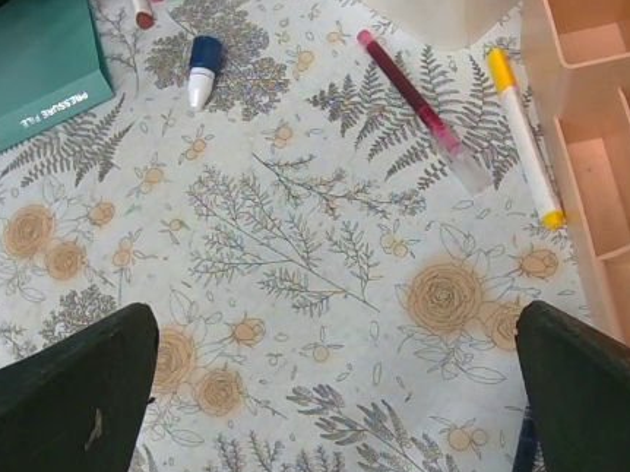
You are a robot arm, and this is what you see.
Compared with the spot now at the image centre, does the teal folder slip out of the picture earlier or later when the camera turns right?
earlier
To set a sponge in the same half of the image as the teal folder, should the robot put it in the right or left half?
left
